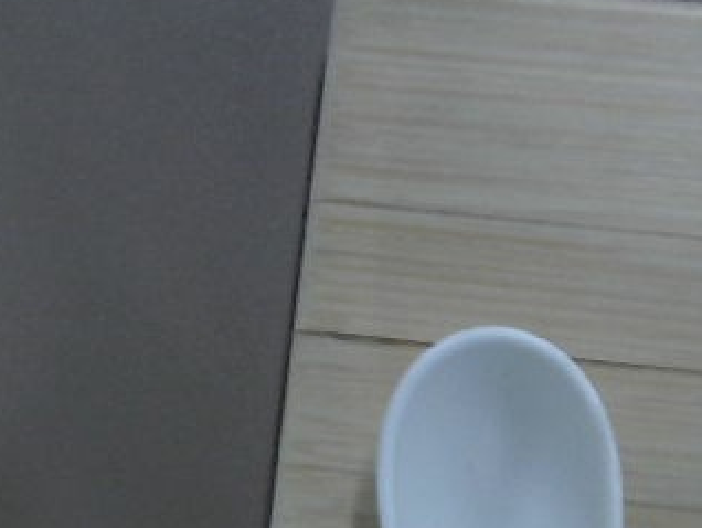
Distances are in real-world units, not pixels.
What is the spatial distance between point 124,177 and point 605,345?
9.5 centimetres

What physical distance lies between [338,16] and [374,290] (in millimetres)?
48

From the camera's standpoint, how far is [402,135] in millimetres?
176

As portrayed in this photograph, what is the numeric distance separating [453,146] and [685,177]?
1.54 inches

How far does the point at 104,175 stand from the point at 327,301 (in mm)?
55

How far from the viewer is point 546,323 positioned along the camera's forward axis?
16.8 centimetres

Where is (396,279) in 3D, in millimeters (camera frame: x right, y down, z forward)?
(8, 3, 172)

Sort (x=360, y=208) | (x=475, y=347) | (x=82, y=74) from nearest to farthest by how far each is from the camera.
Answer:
(x=475, y=347) < (x=360, y=208) < (x=82, y=74)

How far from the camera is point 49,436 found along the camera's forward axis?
7.52 inches

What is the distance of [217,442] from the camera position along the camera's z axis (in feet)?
0.61

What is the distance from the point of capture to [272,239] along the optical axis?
0.19 metres

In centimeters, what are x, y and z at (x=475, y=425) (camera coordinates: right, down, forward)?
(1.9, 2.5, 15.6)

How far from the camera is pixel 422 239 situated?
0.565ft

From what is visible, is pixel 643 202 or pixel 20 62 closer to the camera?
pixel 643 202

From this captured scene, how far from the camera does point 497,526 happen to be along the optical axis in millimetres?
155

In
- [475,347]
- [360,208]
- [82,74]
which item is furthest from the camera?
[82,74]

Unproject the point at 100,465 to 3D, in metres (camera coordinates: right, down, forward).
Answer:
(-0.046, 0.037, 0.189)

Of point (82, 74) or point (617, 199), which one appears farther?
point (82, 74)

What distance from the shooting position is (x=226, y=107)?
197 mm

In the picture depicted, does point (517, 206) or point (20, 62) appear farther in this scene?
point (20, 62)

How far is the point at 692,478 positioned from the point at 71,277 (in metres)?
0.12

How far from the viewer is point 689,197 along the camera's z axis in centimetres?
16.9

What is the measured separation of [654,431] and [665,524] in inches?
0.59
